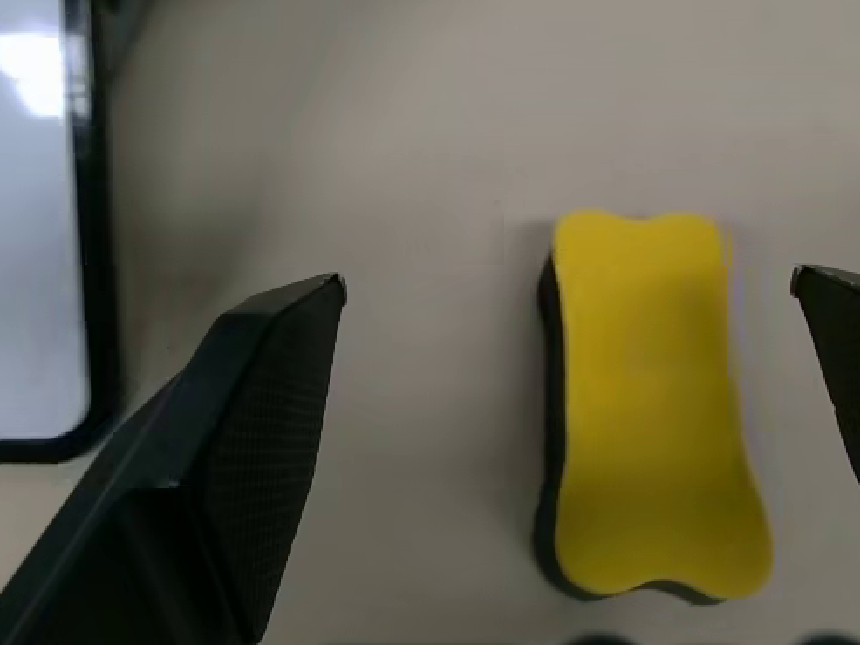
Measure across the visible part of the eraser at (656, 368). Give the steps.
True size ≈ 7.1 cm
Endpoints: (652, 589), (659, 216)
Size in the image = √((659 - 652)² + (589 - 216)²) = 373 px
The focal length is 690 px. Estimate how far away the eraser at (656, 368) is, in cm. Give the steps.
Distance from the camera = focal length × true size / size in the image = 690 × 7.1 / 373 = 13.1 cm
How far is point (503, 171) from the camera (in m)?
0.167
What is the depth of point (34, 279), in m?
0.126
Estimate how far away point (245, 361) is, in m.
0.069
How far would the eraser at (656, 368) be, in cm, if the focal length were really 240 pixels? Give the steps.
Distance from the camera = focal length × true size / size in the image = 240 × 7.1 / 373 = 4.6 cm
